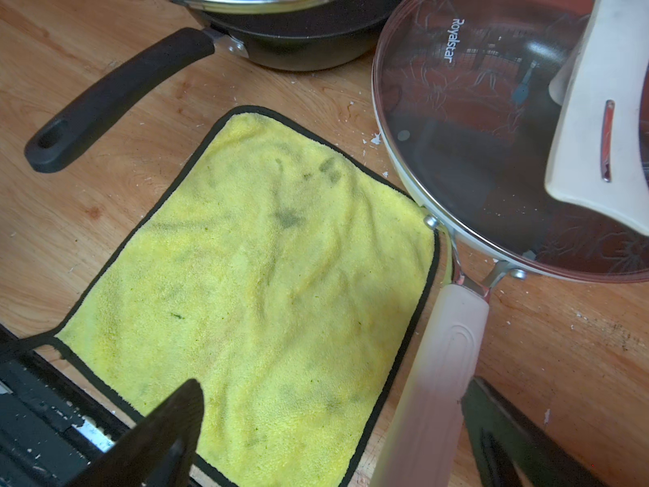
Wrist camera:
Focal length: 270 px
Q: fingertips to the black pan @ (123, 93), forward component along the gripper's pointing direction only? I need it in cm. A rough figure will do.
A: The black pan @ (123, 93): 17 cm.
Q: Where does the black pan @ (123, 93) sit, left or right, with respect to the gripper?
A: Pretty sure it's left.
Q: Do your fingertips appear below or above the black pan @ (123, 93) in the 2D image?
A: In the 2D image, the fingertips are below the black pan @ (123, 93).
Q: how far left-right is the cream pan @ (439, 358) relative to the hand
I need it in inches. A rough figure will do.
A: For the cream pan @ (439, 358): 2 in right.
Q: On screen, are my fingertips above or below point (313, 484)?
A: The fingertips appear above point (313, 484) in the camera image.
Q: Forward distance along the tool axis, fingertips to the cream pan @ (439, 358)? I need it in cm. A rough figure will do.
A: 5 cm more.
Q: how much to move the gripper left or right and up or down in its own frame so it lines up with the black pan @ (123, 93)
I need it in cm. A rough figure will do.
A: You'd move 17 cm left and 9 cm up.
